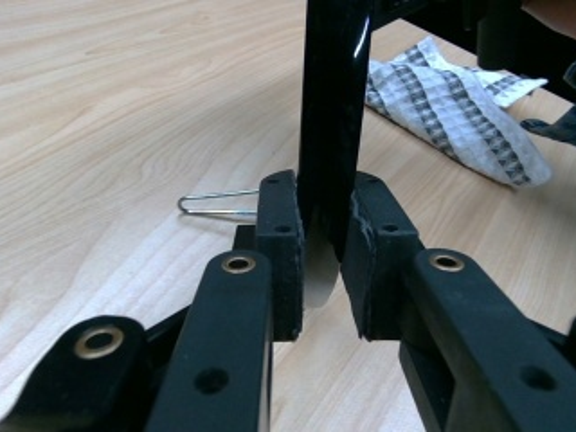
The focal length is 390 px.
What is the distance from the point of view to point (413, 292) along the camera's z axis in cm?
7.5

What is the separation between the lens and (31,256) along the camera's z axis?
0.198m

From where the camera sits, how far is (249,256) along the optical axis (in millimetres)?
77

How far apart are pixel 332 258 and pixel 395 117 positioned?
0.885 ft

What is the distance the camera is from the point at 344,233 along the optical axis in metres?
0.097

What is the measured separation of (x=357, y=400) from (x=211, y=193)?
0.480 ft

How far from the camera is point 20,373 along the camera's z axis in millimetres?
164

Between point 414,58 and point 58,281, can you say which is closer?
point 58,281

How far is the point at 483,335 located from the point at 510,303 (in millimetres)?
11

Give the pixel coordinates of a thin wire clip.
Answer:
(216, 206)

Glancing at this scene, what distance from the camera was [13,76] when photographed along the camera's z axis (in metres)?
0.286

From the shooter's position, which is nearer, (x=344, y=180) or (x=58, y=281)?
(x=344, y=180)

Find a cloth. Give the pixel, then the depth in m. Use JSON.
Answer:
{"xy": [450, 108], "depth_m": 0.326}

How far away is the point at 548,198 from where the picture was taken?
317 mm

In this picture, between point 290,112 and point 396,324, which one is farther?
point 290,112

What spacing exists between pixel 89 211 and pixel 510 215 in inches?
11.46

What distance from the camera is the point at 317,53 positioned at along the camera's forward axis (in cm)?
8.2

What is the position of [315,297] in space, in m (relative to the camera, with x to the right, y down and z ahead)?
(0.008, 0.023, 0.112)

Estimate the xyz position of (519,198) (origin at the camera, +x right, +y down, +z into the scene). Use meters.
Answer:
(0.185, -0.014, 0.310)
